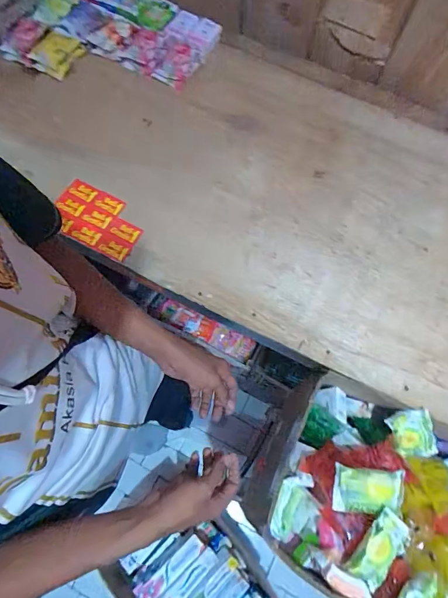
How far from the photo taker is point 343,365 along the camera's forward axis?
0.643 metres

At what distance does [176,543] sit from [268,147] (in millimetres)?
986

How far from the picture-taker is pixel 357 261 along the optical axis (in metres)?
0.711

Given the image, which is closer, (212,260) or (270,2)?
(212,260)

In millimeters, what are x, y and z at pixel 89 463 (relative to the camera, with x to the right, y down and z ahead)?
(-166, 203, 468)

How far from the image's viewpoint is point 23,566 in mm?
397

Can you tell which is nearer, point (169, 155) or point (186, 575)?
point (169, 155)

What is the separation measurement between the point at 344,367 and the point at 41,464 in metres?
0.474

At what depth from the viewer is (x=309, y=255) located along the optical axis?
71.5cm

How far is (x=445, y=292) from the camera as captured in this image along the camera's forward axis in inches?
27.79

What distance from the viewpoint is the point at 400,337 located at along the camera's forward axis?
2.171 ft

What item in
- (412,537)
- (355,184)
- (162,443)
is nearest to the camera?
(412,537)

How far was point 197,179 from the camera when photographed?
0.762m

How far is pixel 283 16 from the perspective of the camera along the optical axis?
2.969ft

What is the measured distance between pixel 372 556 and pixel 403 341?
0.333 metres

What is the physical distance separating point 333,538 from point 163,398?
0.814m

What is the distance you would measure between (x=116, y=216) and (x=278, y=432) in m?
0.881

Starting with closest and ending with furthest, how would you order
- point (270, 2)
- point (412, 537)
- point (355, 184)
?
point (412, 537) < point (355, 184) < point (270, 2)

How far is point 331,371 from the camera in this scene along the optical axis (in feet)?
2.109

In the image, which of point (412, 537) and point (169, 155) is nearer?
point (412, 537)

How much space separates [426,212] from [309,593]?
1.180m

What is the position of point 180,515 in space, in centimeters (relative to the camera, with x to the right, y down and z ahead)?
(-5.1, 25.3, 44.4)

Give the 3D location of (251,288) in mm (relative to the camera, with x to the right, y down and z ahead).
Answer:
(50, -20, 688)
